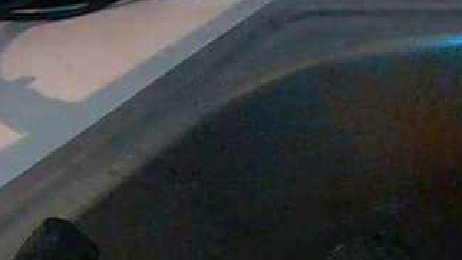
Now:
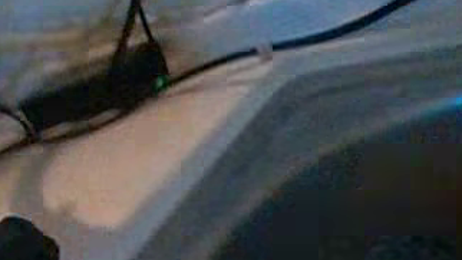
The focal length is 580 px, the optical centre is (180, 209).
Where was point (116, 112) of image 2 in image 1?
[90, 4]
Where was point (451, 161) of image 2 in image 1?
[428, 102]
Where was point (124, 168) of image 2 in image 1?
[91, 53]
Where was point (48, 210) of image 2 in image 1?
[3, 79]
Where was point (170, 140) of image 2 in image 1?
[145, 34]
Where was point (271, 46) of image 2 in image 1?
out of view
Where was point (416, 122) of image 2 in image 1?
[404, 55]
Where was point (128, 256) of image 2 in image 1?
[85, 127]
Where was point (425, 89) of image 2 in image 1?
[419, 26]
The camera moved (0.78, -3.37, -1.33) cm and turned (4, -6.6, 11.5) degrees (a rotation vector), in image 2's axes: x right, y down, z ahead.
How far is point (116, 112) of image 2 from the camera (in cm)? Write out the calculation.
In image 1: (90, 4)
Lens distortion: small
Without the rotation = (90, 4) rotated by (-4, 6.6, -11.5) degrees = (125, 65)
Disparity in y = 65 − 112 = -47 px
Pixels from centre = 65 − 209 = -144 px
Depth = (focal length × move down − pixels from centre × move ahead) ÷ disparity = (580 × (-3.37) − (-144) × (-1.33)) ÷ (-47) = (-1954.6 − 191.52) ÷ (-47) = -2146.12 ÷ (-47) = 45.7 cm
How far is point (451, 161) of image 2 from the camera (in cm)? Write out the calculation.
In image 1: (428, 102)
Lens distortion: small
Without the rotation = (428, 102) rotated by (-4, 6.6, -11.5) degrees = (483, 82)
Disparity in y = 82 − 161 = -79 px
Pixels from centre = 82 − 209 = -127 px
Depth = (focal length × move down − pixels from centre × move ahead) ÷ disparity = (580 × (-3.37) − (-127) × (-1.33)) ÷ (-79) = (-1954.6 − 168.91) ÷ (-79) = -2123.51 ÷ (-79) = 26.9 cm
